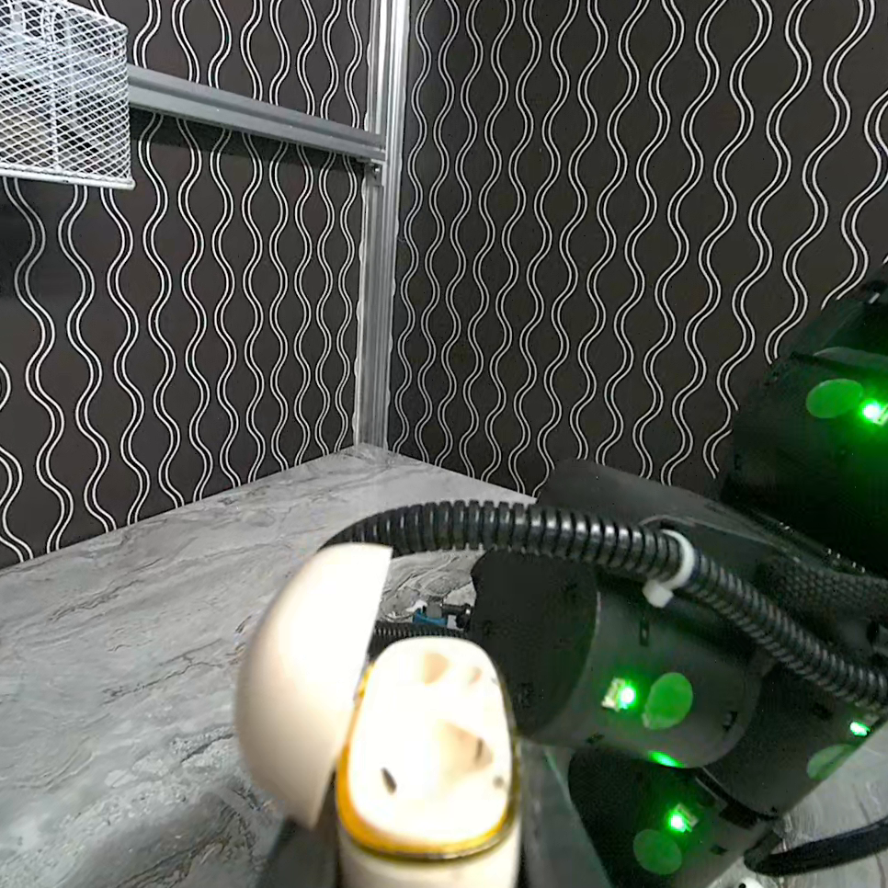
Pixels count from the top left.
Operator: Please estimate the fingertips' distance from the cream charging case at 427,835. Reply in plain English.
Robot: The Euclidean distance from the gripper fingertips to the cream charging case at 427,835 is 30 mm.
